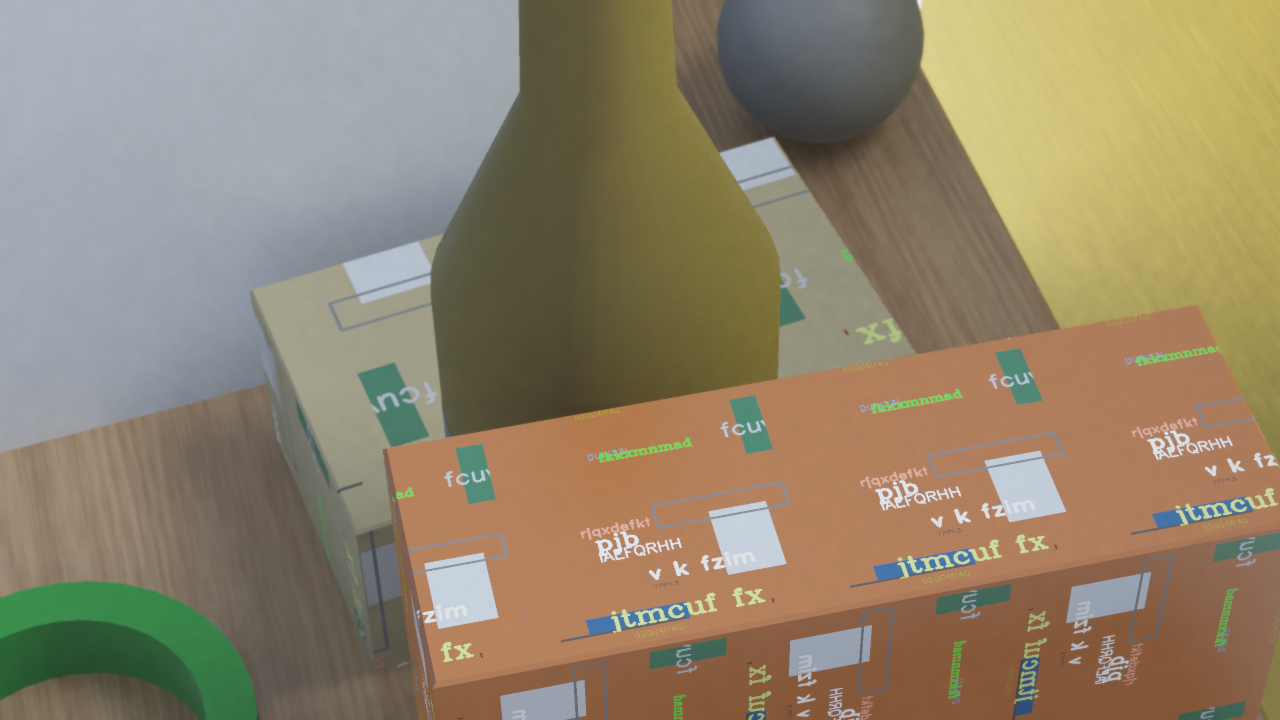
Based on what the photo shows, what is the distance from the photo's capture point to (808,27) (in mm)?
839

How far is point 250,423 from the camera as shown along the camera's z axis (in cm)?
80.8

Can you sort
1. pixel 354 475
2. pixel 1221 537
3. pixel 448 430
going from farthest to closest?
1. pixel 354 475
2. pixel 448 430
3. pixel 1221 537

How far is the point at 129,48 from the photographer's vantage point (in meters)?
0.71

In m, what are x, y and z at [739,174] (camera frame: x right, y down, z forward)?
(0.029, -0.054, 0.788)

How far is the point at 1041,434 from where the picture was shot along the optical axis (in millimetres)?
522

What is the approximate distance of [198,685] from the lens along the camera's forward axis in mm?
713

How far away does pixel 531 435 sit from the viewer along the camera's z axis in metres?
0.52

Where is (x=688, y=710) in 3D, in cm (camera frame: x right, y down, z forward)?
(0.9, 6.6, 50.7)

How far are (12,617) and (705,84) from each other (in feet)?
1.01

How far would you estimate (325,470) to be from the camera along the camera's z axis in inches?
28.30

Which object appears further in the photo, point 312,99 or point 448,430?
point 312,99

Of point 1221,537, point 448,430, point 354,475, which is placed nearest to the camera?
point 1221,537

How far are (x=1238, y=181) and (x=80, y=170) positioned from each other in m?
0.62

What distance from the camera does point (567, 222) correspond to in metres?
0.55

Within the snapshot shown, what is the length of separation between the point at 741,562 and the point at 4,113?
301 millimetres

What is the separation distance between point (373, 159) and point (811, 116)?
0.508 feet

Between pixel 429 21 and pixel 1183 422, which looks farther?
pixel 429 21

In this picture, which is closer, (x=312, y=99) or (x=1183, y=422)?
(x=1183, y=422)

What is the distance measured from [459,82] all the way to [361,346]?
3.16 inches

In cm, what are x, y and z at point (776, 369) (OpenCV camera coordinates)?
(3.0, 0.2, 59.9)

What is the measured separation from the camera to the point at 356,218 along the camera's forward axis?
78.3cm

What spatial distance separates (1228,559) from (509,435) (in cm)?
13.9
